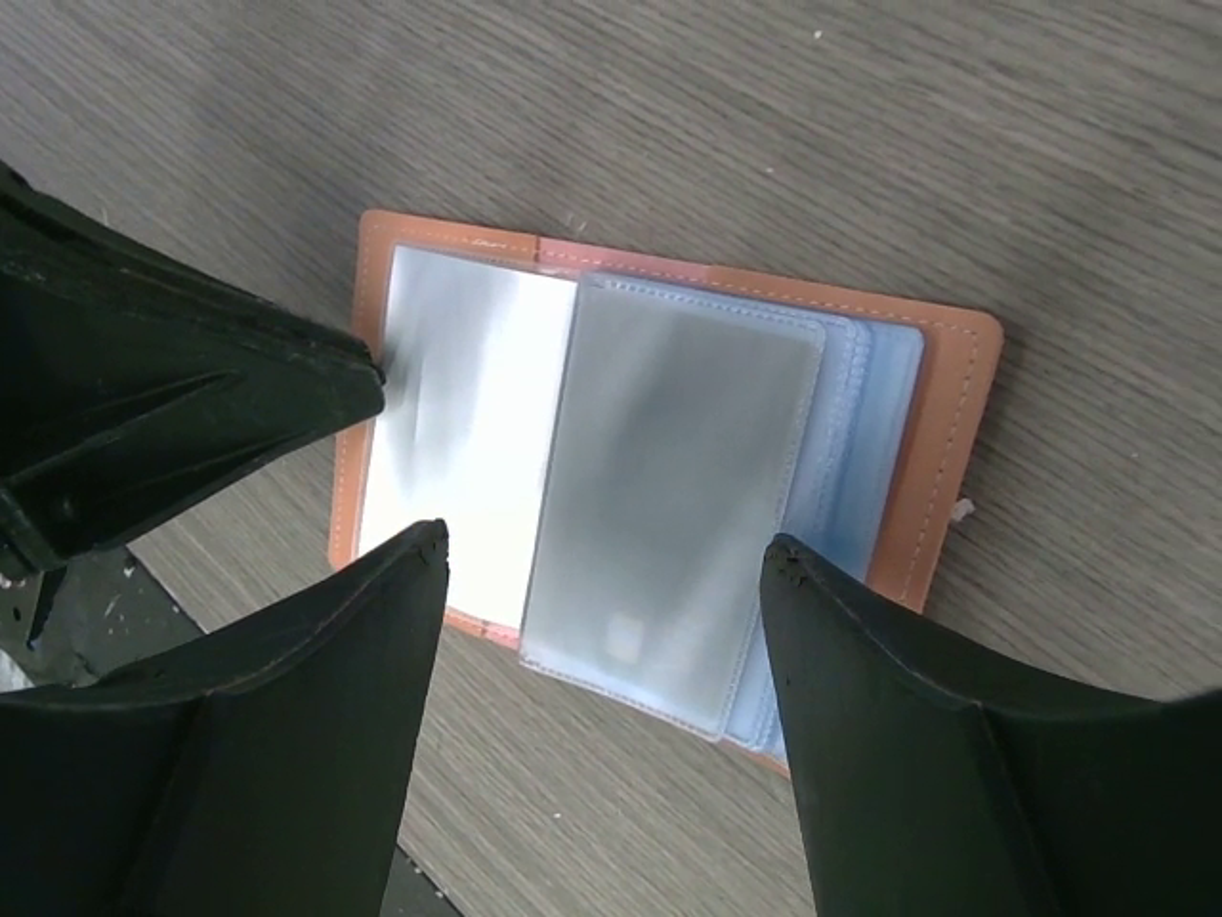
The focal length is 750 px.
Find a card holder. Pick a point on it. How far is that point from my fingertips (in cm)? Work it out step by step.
Where the fingertips would meet: pixel (599, 548), depth ≈ 14.9 cm
Card holder: pixel (690, 386), depth ≈ 15.8 cm
Forward = object depth − fingertip depth = 15.8 − 14.9 = 0.9 cm
Right of the fingertips ≈ 1.9 cm
Down from the fingertips ≈ -3.3 cm
Distance = √(forward² + right² + down²) = √(0.9² + 1.9² + (-3.3)²) = 3.9 cm
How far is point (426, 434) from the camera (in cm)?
19.9
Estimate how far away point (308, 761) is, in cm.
8.4
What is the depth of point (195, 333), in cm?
15.6
